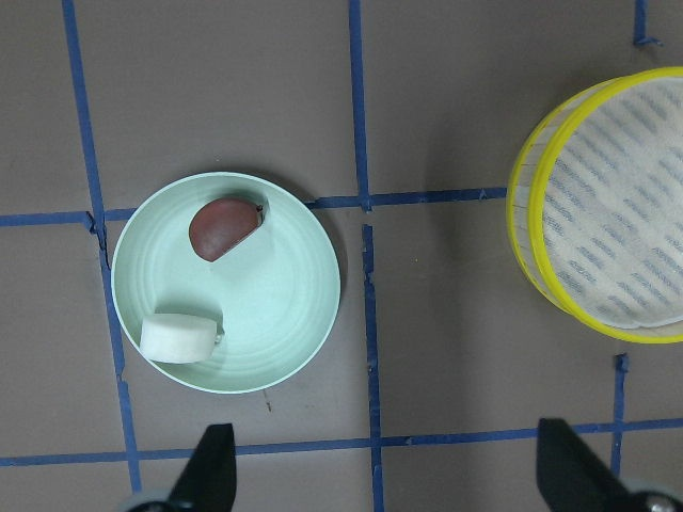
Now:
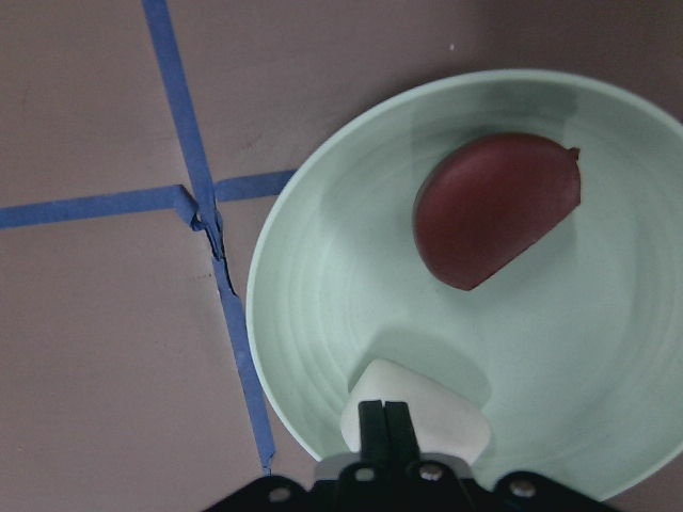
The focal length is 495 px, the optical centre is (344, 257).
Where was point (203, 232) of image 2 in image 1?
[96, 235]
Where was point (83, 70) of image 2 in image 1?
[45, 153]
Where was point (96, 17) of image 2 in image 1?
[56, 130]
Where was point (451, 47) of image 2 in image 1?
[217, 160]
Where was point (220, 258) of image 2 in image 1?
[103, 249]
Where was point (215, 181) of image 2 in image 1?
[105, 210]
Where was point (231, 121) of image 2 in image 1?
[116, 182]
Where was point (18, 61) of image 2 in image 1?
[12, 145]
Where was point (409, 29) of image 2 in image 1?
[199, 151]
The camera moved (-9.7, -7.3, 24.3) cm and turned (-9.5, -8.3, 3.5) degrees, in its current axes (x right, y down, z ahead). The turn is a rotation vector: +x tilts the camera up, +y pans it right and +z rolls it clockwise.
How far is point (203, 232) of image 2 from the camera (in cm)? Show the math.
In image 1: (96, 235)
Lens distortion: small
Corrected for the turn = (96, 235) rotated by (9.5, 8.3, -3.5) degrees = (173, 168)
Parallax in y = 168 − 232 = -64 px
Pixels from centre = 168 − 257 = -89 px
Depth = (focal length × move down − pixels from centre × move ahead) / parallax = (495 × (-7.3) − (-89) × 24.3) / (-64) = (-3613.5 − (-2162.7)) / (-64) = -1450.8 / (-64) = 22.7 cm
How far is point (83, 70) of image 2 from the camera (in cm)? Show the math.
In image 1: (45, 153)
Lens distortion: small
Corrected for the turn = (45, 153) rotated by (9.5, 8.3, -3.5) degrees = (117, 91)
Parallax in x = 117 − 83 = 34 px
Pixels from centre = 117 − 344 = -227 px
Depth = (focal length × move right − pixels from centre × move ahead) / parallax = (495 × (-9.7) − (-227) × 24.3) / 34 = (-4801.5 − (-5516.1)) / 34 = 714.6 / 34 = 21.0 cm
